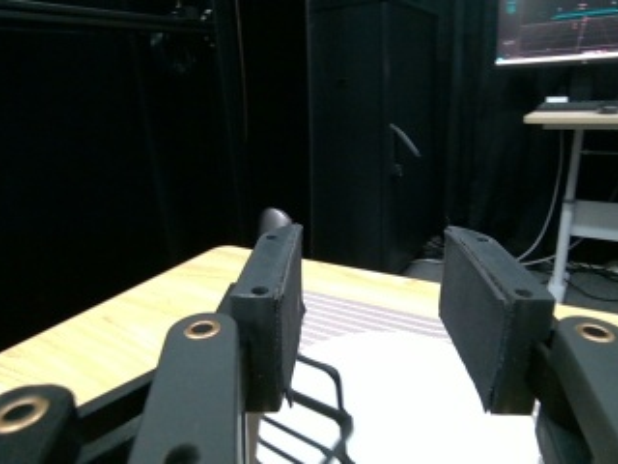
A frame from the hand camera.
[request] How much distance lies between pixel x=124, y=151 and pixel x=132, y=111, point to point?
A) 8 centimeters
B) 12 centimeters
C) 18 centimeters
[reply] B)
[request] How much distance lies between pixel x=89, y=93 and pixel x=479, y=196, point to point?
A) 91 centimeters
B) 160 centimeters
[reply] B)
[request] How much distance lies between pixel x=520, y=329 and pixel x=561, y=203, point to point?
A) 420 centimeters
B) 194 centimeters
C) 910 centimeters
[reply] B)
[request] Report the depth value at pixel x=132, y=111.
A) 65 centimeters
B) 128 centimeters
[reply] B)
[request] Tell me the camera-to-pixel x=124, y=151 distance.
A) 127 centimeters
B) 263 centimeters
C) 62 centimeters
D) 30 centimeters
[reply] A)
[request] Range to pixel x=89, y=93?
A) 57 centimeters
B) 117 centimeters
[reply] B)
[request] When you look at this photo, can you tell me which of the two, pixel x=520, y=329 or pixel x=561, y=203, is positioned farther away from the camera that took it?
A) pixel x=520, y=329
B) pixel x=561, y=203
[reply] B)
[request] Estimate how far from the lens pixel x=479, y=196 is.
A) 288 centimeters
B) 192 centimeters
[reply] B)
